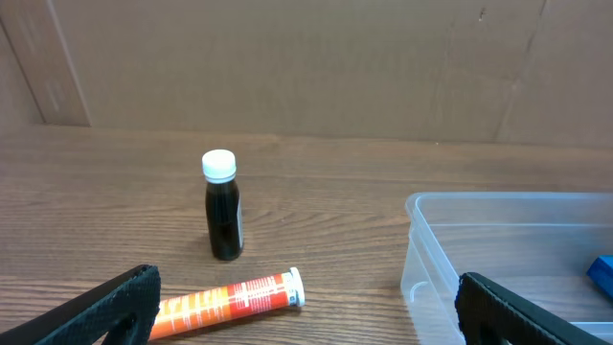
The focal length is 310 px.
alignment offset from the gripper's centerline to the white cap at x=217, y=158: Left 8 cm, down 4 cm
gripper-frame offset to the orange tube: Left 8 cm, down 13 cm, forward 10 cm
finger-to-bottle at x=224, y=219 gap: 22 cm
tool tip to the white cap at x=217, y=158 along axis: 19 cm
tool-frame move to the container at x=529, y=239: Right 21 cm, down 11 cm, forward 16 cm
